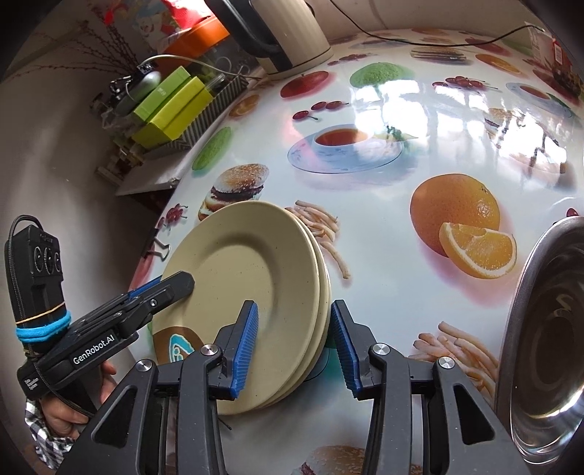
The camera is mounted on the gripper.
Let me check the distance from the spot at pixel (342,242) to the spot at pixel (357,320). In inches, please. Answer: Roughly 2.1 in in a straight line.
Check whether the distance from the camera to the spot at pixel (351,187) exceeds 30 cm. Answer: No.
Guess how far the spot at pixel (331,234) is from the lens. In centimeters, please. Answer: Roughly 15.2 cm.
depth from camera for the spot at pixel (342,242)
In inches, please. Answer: It's about 5.8 in away.
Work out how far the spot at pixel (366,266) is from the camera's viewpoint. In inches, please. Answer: The camera is 5.2 in from the spot at pixel (366,266).
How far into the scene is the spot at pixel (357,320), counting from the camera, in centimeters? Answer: That's 12.1 cm.
